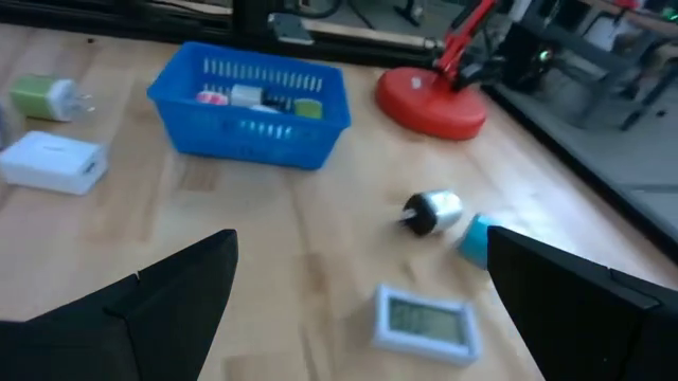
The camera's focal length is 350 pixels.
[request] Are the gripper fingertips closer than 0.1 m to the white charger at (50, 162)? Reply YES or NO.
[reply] NO
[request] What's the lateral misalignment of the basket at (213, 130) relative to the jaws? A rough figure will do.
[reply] 0.11 m left
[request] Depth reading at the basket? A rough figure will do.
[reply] 0.27 m
